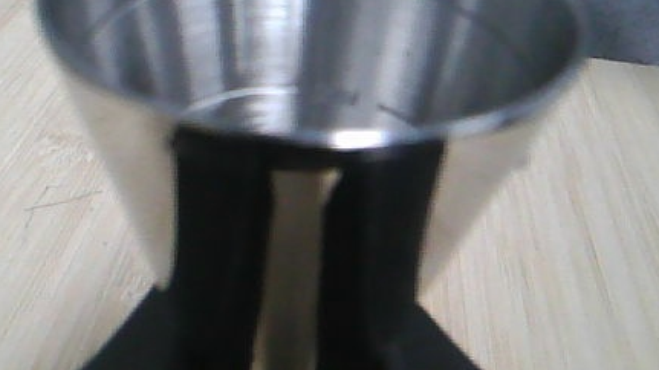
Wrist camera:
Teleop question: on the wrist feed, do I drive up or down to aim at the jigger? up
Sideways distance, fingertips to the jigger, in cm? 0.4 right
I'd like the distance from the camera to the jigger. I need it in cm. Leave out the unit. 8.8
